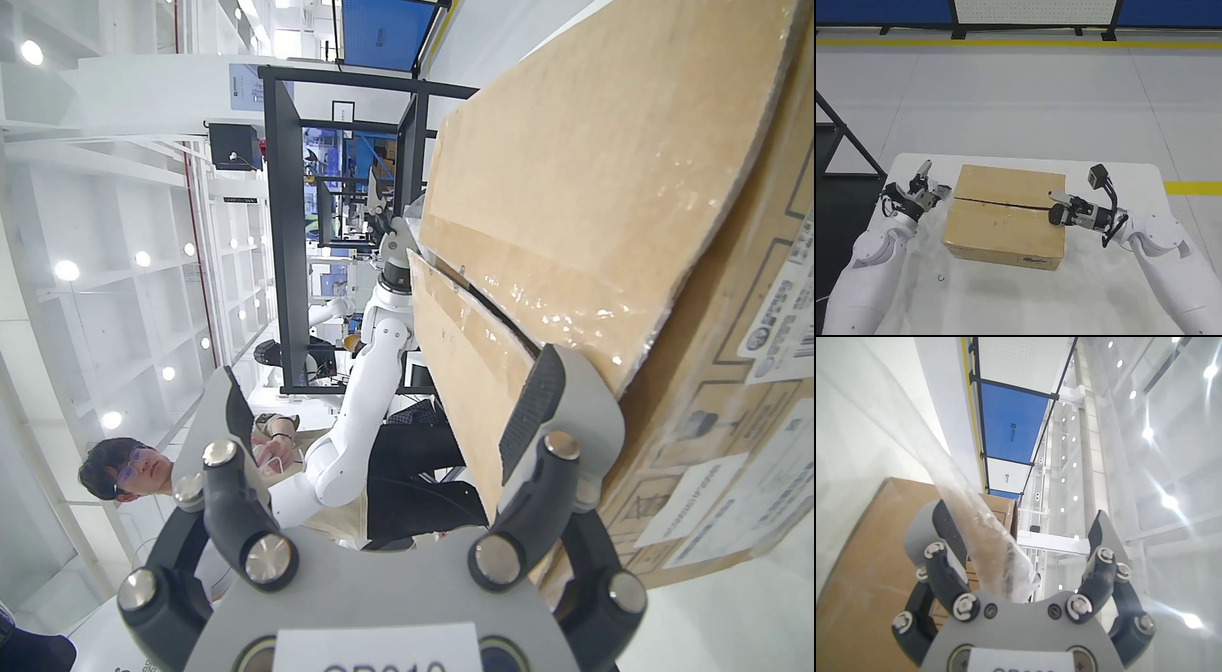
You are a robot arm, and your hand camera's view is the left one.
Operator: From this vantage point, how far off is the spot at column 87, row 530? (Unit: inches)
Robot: 127.6
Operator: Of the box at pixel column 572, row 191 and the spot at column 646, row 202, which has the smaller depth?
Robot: spot at column 646, row 202
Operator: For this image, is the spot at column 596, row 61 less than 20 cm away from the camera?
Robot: yes
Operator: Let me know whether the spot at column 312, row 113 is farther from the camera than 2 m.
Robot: yes
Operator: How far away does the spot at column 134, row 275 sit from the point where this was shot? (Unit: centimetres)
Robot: 393.6
